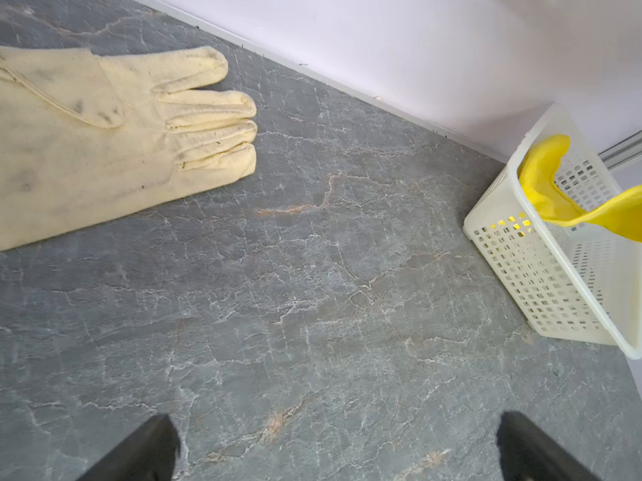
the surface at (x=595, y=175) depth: 22.2 inches
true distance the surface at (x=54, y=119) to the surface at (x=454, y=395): 16.7 inches
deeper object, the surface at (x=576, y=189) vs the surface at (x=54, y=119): the surface at (x=576, y=189)
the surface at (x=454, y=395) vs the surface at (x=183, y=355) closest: the surface at (x=183, y=355)
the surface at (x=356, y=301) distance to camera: 12.7 inches
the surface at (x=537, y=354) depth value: 17.5 inches
